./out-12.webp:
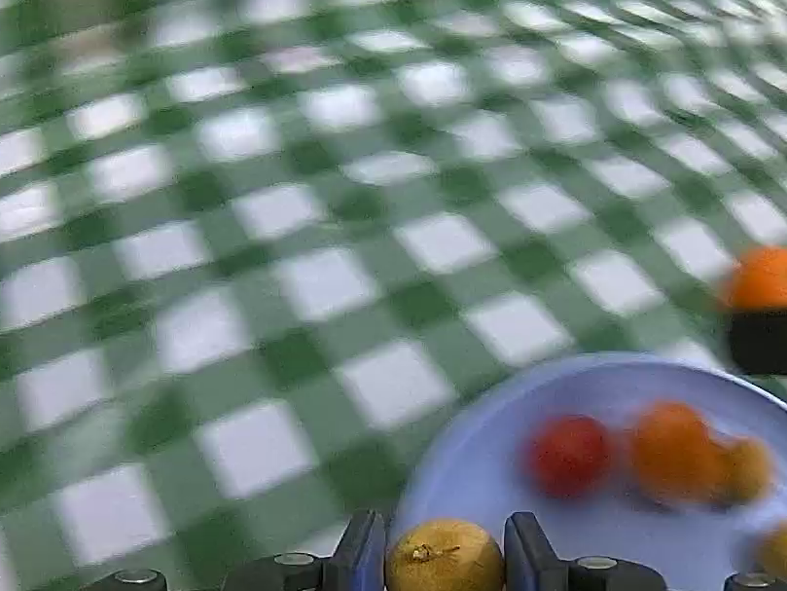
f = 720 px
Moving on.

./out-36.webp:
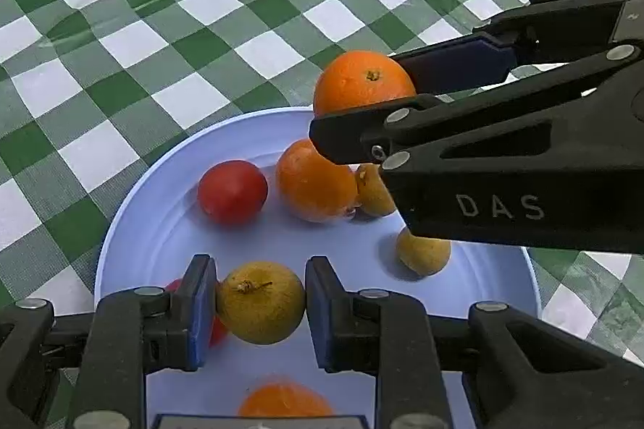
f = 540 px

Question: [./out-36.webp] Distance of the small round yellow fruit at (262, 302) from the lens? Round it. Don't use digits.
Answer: Fourteen centimetres

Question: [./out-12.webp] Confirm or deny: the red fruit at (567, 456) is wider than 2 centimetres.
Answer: Yes

